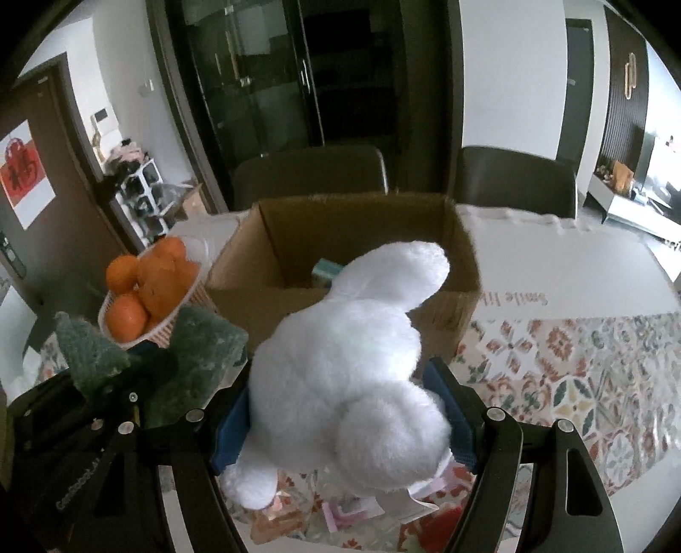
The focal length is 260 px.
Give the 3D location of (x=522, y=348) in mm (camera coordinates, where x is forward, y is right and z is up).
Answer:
(285, 237, -74)

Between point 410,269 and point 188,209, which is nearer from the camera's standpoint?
point 410,269

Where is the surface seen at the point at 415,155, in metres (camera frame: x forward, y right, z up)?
(1.346, 0.417, 0.804)

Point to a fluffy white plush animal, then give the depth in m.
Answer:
[353,366], 0.081 m

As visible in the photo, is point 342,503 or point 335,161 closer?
point 342,503

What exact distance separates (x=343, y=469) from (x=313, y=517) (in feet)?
0.71

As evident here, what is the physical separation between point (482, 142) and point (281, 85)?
1.08 meters

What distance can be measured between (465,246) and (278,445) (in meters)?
0.21

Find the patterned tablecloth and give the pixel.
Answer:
(575, 374)

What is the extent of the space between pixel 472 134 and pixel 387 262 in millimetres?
1340

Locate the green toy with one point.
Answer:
[200, 353]

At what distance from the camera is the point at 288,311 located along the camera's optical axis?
0.691ft

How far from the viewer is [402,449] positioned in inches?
2.52

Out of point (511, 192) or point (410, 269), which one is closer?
point (410, 269)

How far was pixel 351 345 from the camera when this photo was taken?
0.277ft

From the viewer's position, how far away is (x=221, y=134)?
49.73 inches

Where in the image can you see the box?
(353, 238)

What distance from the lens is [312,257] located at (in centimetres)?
35.2

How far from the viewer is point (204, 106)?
109.5 centimetres

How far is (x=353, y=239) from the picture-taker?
320 mm

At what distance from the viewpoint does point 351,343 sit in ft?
0.28
